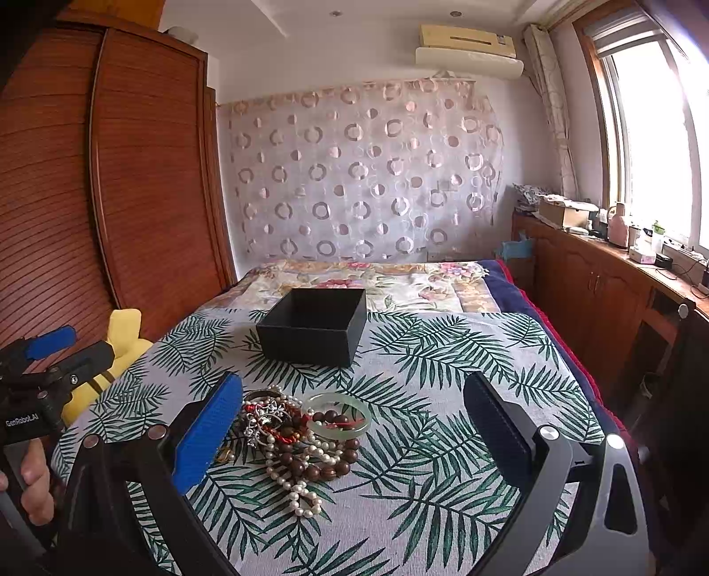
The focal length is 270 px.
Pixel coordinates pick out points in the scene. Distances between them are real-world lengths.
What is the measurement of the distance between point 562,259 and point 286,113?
230.0cm

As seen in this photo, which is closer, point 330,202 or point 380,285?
point 380,285

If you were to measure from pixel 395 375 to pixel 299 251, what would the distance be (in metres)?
2.128

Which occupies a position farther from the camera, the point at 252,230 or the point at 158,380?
the point at 252,230

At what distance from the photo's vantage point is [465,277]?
1.327m

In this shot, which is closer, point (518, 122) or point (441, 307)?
point (441, 307)

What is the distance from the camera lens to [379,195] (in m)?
2.056

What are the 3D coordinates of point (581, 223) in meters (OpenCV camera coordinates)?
(1.442, -0.476, 1.228)

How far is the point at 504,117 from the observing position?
1.609 meters

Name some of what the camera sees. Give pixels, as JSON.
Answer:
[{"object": "open black cardboard box", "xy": [315, 326]}]

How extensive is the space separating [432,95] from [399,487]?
7.718 feet

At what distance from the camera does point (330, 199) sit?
211.4cm

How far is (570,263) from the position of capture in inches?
48.15

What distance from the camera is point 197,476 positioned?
62mm

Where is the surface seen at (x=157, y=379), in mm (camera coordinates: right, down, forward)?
(-302, 124, 330)

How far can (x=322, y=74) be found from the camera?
1.669 metres

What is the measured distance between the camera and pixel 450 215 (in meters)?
2.036

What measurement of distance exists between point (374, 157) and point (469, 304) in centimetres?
146.5
